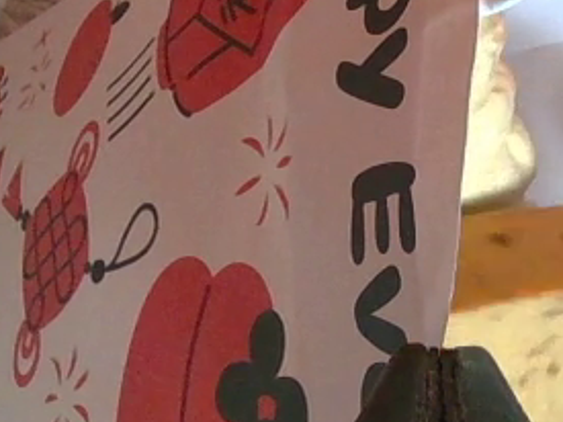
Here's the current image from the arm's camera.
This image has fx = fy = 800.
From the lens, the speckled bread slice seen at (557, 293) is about 167 mm away.
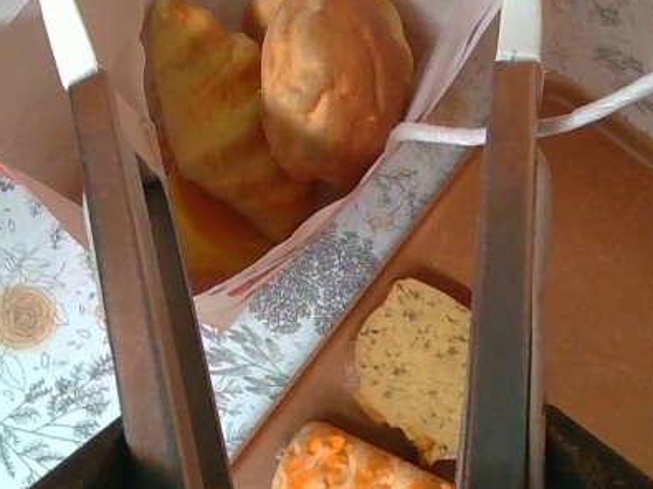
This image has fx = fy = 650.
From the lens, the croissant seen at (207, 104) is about 295 mm away.
